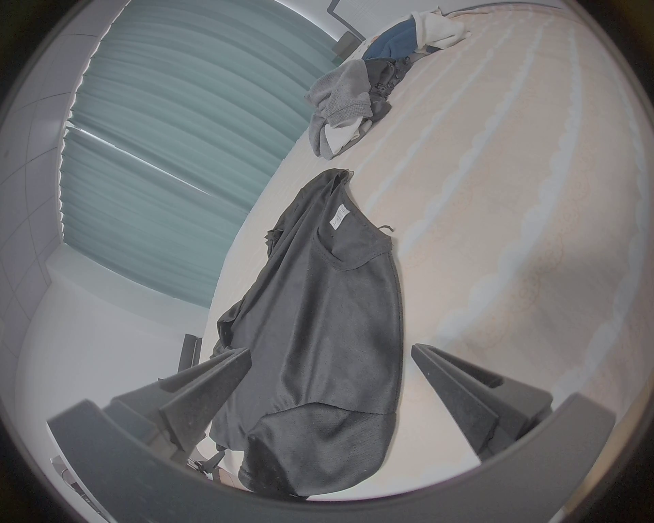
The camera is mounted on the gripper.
Pixel (337,265) lies at roughly 7.6 in from the camera.
Along the camera's viewing axis, pixel (189,299) is 80.5 in out.
The segment joining pixel (170,255) and pixel (298,118) has a length of 76.0 in.
The additional distance from the camera to pixel (298,118), beyond pixel (352,129), is 35.2 in.
